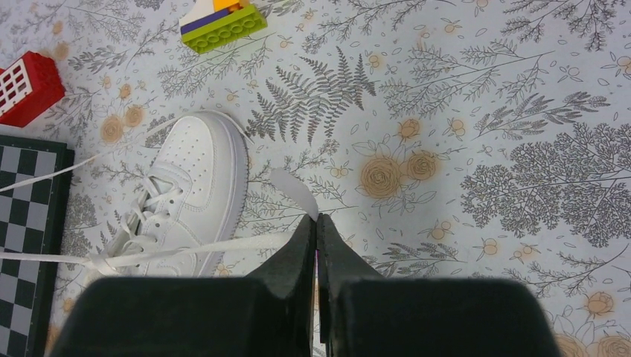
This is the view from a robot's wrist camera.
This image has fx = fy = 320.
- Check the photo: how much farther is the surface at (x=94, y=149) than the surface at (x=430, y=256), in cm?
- 13.1 centimeters
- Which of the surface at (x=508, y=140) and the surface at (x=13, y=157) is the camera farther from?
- The surface at (x=13, y=157)
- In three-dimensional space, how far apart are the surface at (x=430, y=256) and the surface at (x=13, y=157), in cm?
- 57.7 centimeters
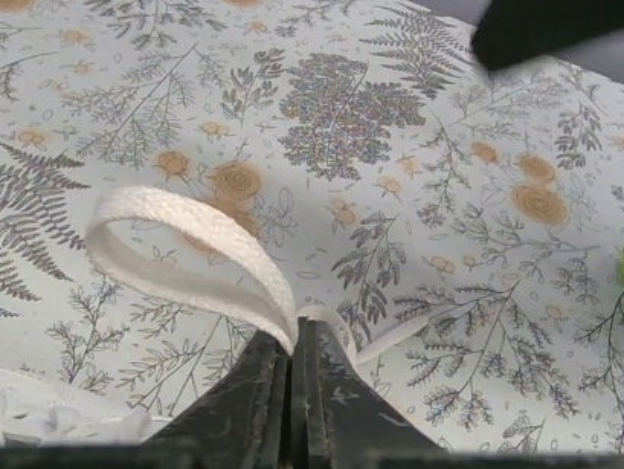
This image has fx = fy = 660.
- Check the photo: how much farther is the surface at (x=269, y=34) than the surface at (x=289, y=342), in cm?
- 40.2 centimeters
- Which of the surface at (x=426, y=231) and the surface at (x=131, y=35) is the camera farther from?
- The surface at (x=131, y=35)
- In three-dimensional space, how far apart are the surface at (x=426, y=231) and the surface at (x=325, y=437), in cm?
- 32.6 centimeters
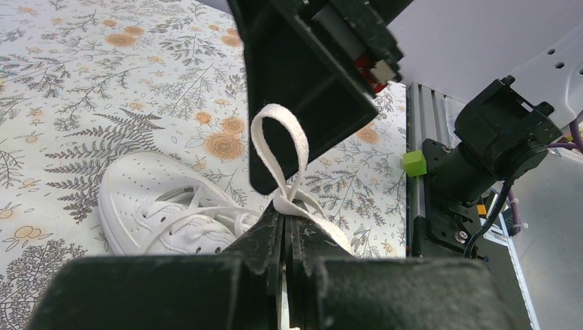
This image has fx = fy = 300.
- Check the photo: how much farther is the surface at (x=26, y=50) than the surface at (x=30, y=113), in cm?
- 6.7 centimeters
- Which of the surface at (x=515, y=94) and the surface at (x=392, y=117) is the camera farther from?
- The surface at (x=392, y=117)
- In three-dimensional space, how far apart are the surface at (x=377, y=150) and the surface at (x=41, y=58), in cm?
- 46.4 centimeters
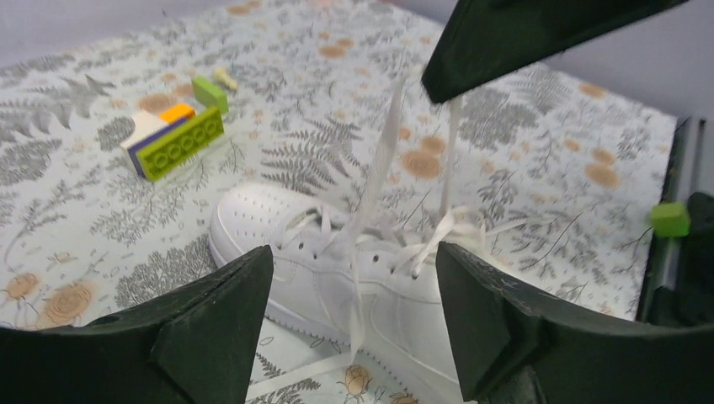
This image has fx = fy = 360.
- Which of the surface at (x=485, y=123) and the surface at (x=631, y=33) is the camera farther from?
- The surface at (x=631, y=33)
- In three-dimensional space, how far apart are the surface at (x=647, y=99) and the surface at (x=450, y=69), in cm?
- 62.1 centimeters
